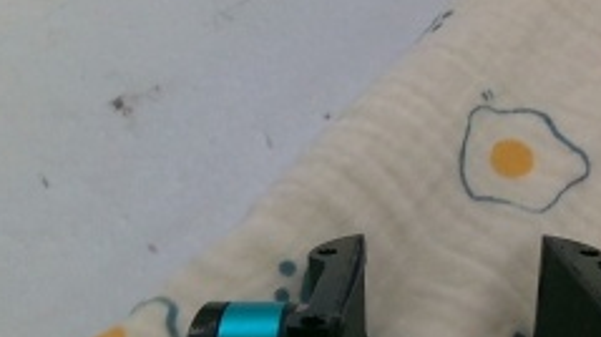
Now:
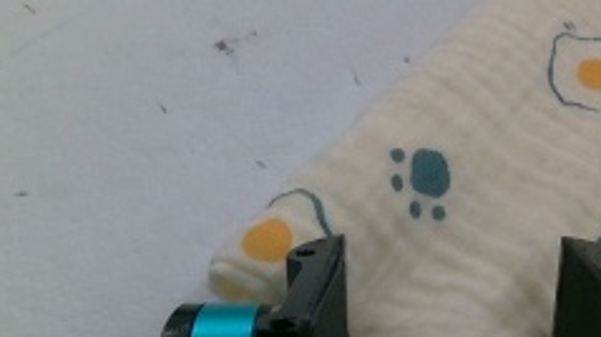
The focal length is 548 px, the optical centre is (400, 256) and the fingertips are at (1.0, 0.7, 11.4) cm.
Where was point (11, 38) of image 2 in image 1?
out of view
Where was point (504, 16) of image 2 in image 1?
[417, 84]
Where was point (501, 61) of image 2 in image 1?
[410, 143]
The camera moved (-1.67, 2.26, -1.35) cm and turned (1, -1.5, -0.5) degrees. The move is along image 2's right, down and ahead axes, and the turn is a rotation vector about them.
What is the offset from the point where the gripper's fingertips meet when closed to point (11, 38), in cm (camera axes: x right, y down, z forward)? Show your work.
Match in image 1: out of view, so can't triangulate
Depth ≈ 15.0 cm
Right of the camera ≈ -10.8 cm
Down from the camera ≈ -6.0 cm
Offset = (right, down, depth) - fingertips = (-10.8, -6.0, 15.0) - (1.0, 0.7, 11.4) = (-11.8, -6.7, 3.6) cm
Would closing now pinch that exact spot? no
